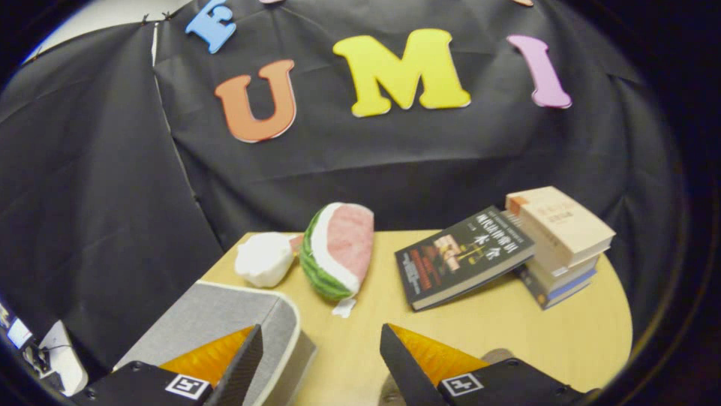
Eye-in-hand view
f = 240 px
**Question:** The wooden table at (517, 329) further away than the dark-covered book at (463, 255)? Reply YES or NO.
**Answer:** NO

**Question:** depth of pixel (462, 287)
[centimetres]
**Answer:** 37.8 cm

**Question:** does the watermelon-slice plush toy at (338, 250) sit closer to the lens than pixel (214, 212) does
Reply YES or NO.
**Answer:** YES

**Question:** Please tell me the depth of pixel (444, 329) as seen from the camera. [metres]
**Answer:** 0.346 m

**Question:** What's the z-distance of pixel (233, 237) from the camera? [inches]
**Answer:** 38.5 in

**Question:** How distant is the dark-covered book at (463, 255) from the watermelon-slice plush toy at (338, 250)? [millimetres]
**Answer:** 244 mm

